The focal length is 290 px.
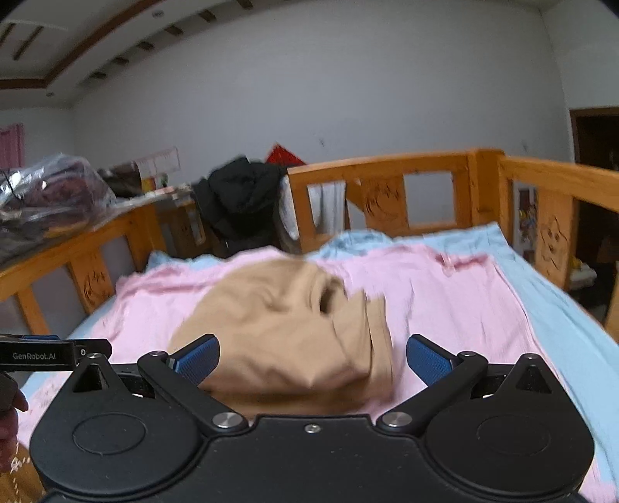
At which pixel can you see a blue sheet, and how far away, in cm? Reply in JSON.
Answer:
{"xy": [549, 310], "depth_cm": 35.8}

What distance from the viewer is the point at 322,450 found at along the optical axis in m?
0.048

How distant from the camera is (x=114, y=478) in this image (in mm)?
31

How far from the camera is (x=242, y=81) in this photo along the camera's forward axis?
200.1 centimetres

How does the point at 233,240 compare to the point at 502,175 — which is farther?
the point at 233,240

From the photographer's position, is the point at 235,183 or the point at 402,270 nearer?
the point at 402,270

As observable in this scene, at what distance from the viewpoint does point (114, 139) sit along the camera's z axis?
2.278 meters

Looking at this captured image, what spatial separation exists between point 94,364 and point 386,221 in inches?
29.45

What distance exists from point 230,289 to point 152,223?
583mm

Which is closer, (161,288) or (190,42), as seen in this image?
(161,288)

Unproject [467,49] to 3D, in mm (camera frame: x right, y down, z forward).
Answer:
(1238, -1740, 1593)

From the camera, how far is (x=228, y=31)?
5.970 feet

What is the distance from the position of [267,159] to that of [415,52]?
1503 millimetres

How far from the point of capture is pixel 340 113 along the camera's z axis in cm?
201.1

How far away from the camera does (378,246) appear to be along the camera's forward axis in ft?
2.361

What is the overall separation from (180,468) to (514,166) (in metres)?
0.737

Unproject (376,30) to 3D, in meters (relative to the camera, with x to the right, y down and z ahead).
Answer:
(0.493, -1.860, 1.689)

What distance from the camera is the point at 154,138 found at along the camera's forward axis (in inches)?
88.75
